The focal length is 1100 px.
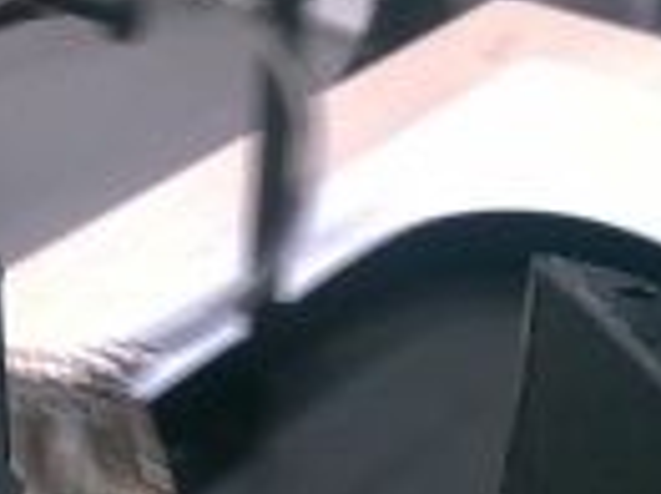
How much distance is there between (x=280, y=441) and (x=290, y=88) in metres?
0.12

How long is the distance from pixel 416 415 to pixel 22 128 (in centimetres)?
152.0

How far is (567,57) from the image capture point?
2.106 feet

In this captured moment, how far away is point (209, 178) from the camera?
523mm

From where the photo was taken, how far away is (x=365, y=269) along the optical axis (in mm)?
400

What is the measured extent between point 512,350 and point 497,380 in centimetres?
1.9

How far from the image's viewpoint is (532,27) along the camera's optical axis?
0.68m

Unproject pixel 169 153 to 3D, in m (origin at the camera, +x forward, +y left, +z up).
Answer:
(1.731, 0.259, 0.146)

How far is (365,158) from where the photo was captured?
51.9cm

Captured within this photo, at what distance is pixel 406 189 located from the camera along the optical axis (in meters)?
0.50

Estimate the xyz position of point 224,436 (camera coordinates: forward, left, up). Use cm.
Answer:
(35.5, 3.5, -6.2)

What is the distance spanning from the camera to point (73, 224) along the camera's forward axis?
1.55 m

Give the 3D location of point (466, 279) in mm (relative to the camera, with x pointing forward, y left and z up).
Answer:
(435, -50, -13)

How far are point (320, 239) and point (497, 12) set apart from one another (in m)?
0.29

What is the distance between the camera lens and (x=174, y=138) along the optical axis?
177.2 cm

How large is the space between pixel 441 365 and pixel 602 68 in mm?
297

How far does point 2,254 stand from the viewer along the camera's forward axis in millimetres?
1477
